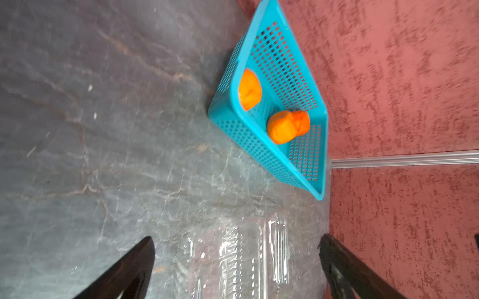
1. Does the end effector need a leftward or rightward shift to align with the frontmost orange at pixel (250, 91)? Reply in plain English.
Pretty sure it's right.
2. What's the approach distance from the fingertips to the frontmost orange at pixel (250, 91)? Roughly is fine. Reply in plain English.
Something like 265mm.
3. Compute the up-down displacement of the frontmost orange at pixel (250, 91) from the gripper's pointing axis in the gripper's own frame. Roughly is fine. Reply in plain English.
Approximately 34mm up.
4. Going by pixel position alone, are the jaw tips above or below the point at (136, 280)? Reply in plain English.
In the image, the jaw tips are above the point at (136, 280).
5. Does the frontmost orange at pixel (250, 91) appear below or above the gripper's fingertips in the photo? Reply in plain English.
The frontmost orange at pixel (250, 91) appears above the gripper's fingertips in the photo.
